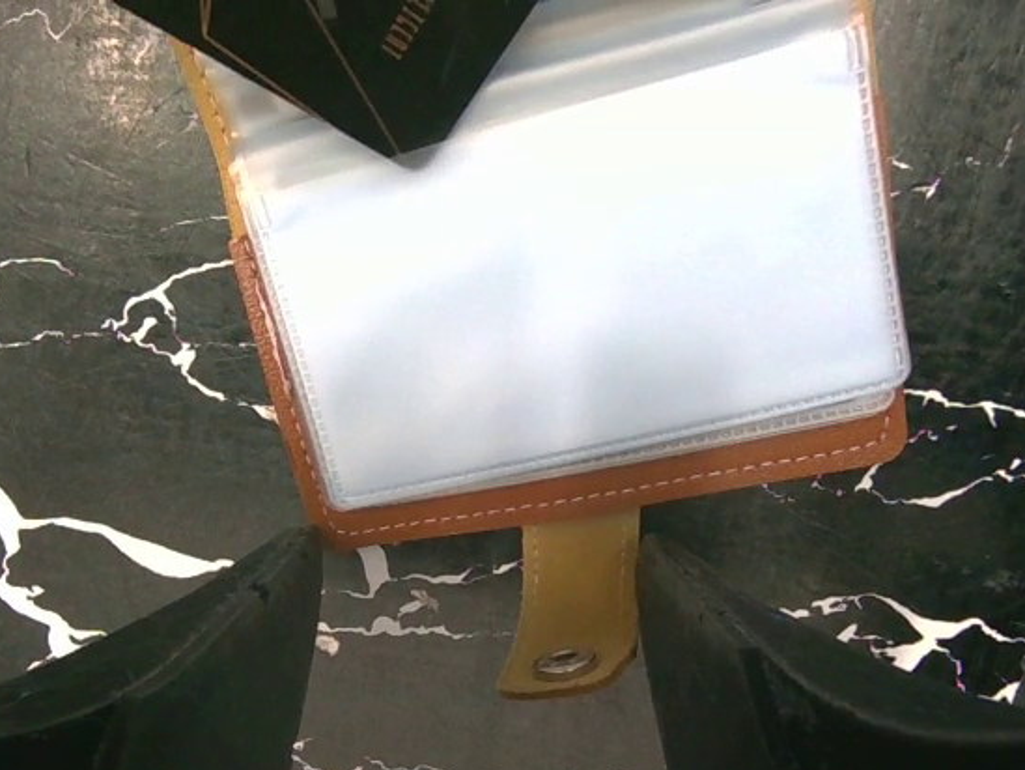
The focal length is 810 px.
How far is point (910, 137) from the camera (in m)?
0.13
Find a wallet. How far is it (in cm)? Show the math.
Position in the image: (575, 309)
Opposite edges: (268, 383), (898, 302)
Size in pixels = √((898 - 268)² + (383 - 302)²) = 635 px
Physical size ≈ 10.0 cm
Distance from the camera = focal length × physical size / size in pixels = 810 × 10.0 / 635 = 12.8 cm
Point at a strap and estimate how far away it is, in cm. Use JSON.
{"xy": [575, 636], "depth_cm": 14.9}
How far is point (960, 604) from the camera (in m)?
0.15
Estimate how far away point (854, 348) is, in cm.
12.3
